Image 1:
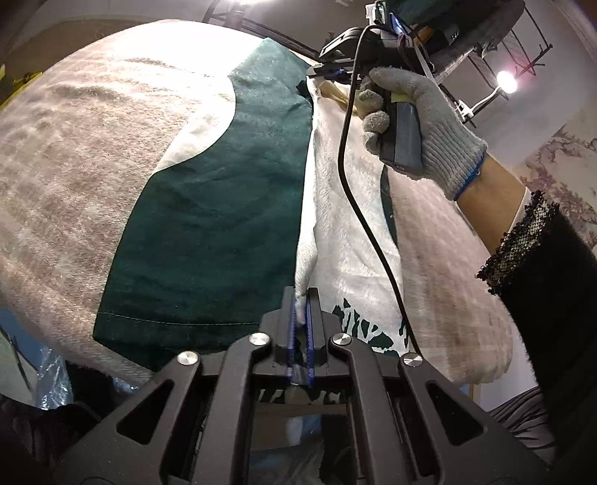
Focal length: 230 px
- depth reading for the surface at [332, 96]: 29.0 cm
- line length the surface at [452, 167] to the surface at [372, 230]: 9.3 cm
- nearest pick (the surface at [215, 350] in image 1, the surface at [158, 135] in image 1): the surface at [215, 350] in image 1
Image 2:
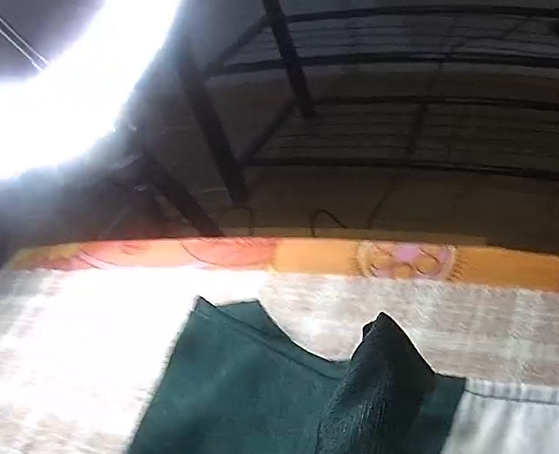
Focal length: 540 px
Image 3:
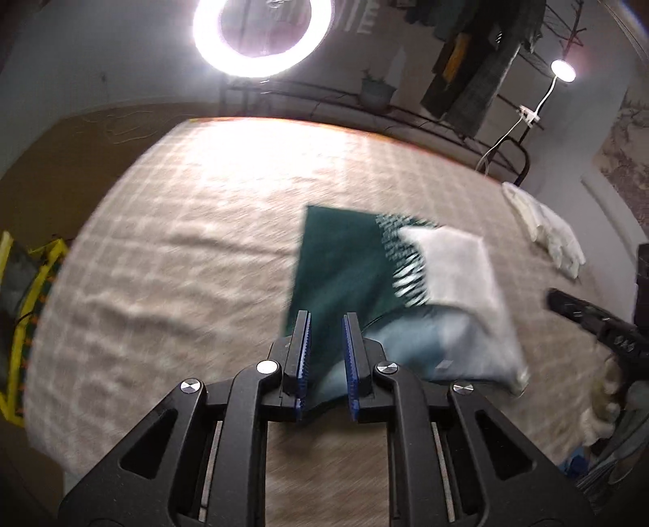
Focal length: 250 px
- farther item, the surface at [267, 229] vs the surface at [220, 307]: the surface at [267, 229]
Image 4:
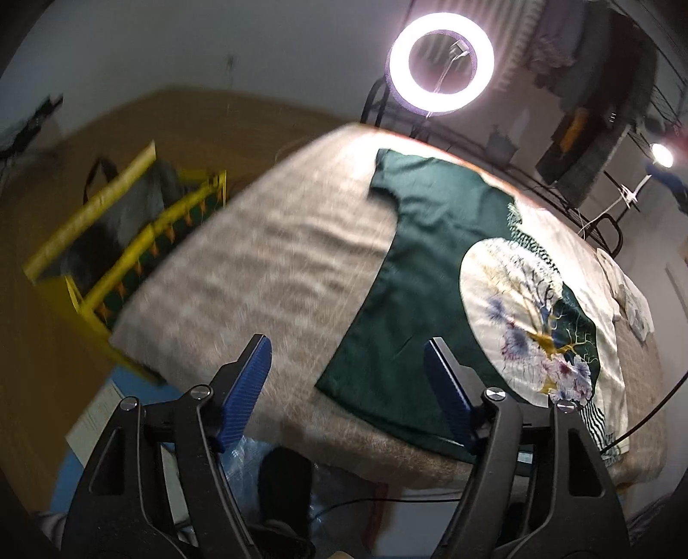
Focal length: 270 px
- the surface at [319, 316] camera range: 22.3 cm
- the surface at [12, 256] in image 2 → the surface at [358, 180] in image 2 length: 57.3 cm
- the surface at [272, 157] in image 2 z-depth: 100.1 cm
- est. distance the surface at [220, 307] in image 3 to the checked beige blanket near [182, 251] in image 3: 8.2 cm
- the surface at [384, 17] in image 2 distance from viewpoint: 89.7 cm
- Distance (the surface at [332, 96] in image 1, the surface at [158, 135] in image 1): 25.3 cm
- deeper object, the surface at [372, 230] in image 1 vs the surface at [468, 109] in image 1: the surface at [468, 109] in image 1
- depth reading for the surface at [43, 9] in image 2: 27.1 cm
